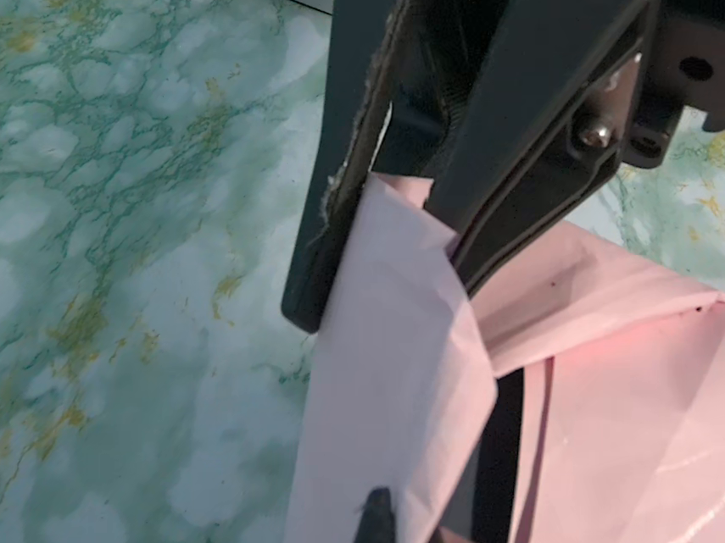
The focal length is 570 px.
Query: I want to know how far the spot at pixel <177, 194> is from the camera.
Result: roughly 0.285 meters
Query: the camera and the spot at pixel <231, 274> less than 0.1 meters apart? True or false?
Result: false
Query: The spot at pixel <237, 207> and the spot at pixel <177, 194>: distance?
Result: roughly 0.030 meters
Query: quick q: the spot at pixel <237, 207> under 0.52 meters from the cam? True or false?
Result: true
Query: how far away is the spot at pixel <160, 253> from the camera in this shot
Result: roughly 0.269 meters
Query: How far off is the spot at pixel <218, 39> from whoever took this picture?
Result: roughly 0.336 meters
